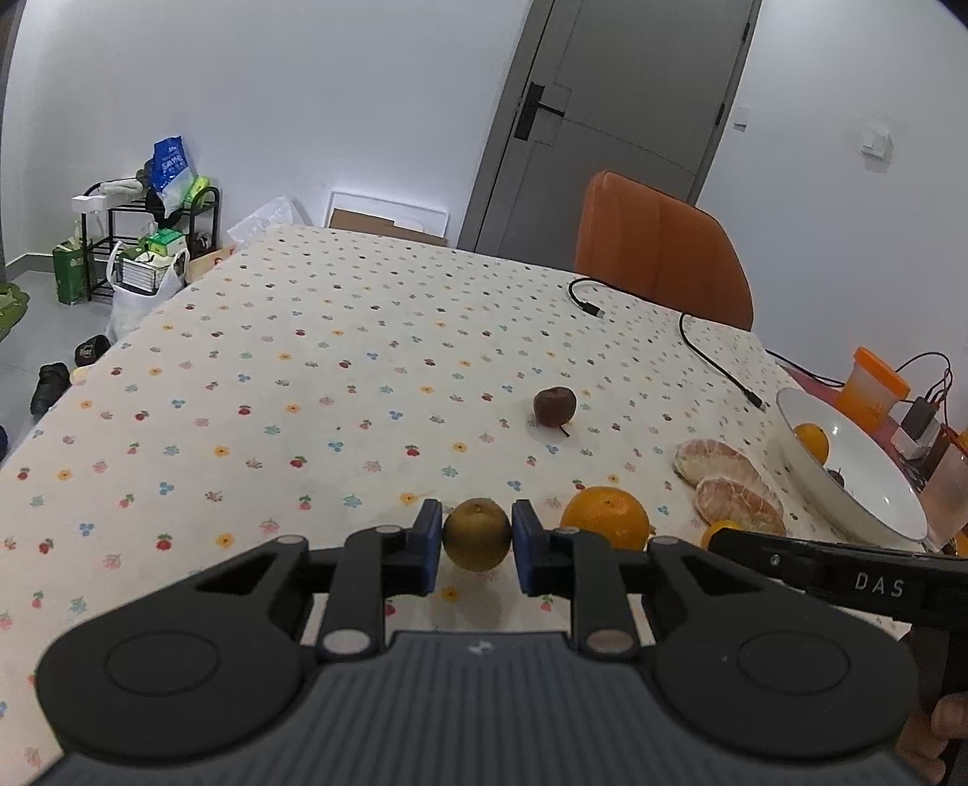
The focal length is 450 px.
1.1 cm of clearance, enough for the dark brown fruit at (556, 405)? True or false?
false
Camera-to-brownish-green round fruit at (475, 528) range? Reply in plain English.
Somewhere near 13.1 cm.
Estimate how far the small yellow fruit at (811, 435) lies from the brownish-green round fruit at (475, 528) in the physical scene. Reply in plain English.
31.2 cm or so.
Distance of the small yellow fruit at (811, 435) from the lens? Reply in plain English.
Depth: 29.0 cm.
